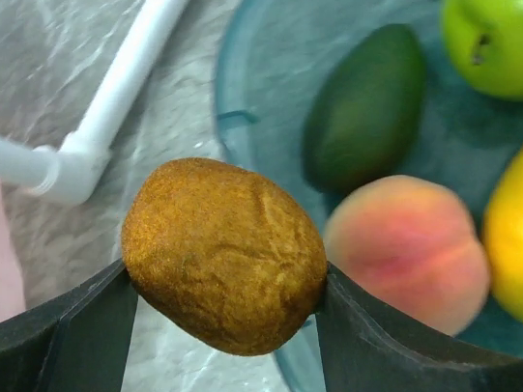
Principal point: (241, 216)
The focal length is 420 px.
Compute the position of the avocado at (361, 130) relative to the camera in millimeters. Axis convention: x right, y down, z forward.
57, -41, 202
